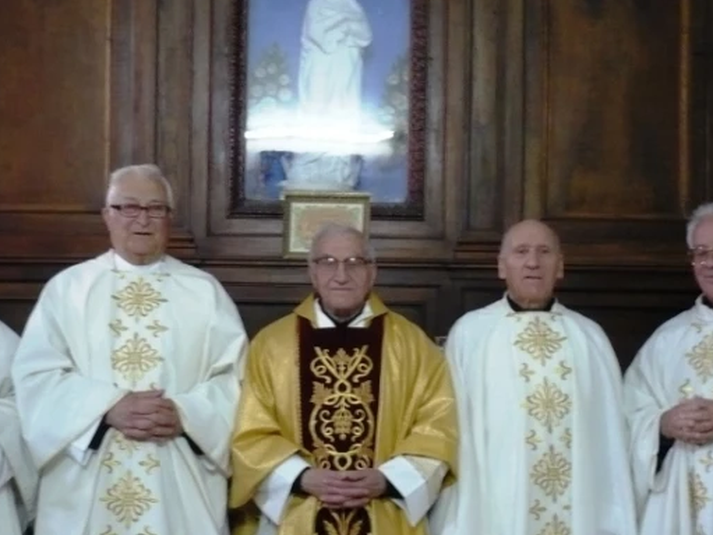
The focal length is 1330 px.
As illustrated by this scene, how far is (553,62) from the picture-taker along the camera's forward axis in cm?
651

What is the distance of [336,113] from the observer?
259 inches

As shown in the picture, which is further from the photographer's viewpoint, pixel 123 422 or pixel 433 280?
pixel 433 280

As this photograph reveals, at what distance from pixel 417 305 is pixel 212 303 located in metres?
1.60

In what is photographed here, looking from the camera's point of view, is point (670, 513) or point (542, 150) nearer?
point (670, 513)

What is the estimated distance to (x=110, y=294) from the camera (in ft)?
16.2

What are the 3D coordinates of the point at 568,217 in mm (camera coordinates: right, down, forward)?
(1019, -241, 6454)

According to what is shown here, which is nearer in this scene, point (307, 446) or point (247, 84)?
point (307, 446)

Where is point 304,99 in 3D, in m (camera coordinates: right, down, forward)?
(-0.25, -0.82, 6.57)

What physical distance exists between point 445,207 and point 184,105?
1339 millimetres

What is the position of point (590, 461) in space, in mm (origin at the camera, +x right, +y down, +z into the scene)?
(870, 720, 4953)

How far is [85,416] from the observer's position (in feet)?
15.3

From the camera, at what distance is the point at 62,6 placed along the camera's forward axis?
6.38 meters

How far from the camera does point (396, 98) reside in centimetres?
659

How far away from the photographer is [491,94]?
254 inches

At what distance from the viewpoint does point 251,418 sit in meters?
4.78

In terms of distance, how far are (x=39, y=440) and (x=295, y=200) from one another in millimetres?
1887

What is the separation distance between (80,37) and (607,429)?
3140mm

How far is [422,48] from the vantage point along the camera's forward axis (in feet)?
21.4

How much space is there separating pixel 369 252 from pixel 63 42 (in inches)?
90.7

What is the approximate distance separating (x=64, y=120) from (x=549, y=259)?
2.58m
